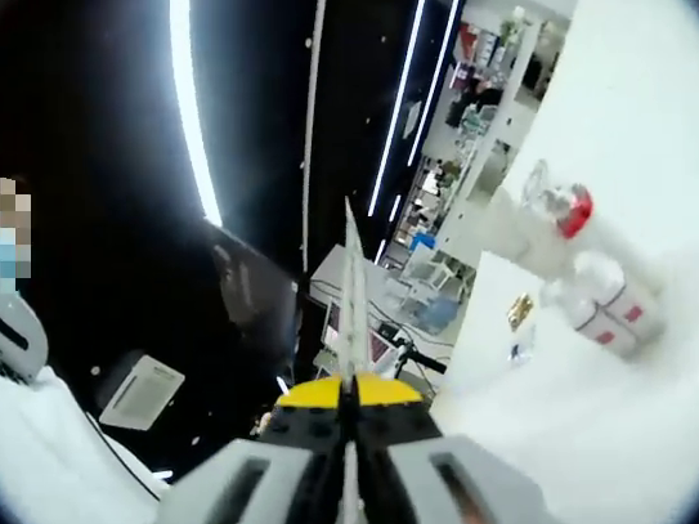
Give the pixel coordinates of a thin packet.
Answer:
[353,303]

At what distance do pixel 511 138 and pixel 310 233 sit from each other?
3302 mm

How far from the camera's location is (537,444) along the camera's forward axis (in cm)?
18.1

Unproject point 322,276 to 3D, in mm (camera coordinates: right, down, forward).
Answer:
(-514, 270, 5124)

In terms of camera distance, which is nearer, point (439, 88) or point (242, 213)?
point (242, 213)

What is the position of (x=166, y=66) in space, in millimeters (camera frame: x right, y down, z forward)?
(-1218, -1288, 1112)

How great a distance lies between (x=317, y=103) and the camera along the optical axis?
8.967 ft

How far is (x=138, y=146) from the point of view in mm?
1293

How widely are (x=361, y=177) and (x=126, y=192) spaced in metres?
3.962

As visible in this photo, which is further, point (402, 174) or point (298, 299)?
point (402, 174)

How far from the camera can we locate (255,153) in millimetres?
2386

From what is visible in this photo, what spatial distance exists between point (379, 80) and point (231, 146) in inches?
104.96

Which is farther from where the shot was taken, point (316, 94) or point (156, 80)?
point (316, 94)

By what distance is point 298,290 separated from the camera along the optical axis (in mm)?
622

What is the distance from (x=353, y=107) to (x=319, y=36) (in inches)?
56.17

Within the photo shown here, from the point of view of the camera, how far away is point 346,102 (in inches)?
124.63

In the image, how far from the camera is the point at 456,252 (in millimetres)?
2975

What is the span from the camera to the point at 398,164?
5385mm
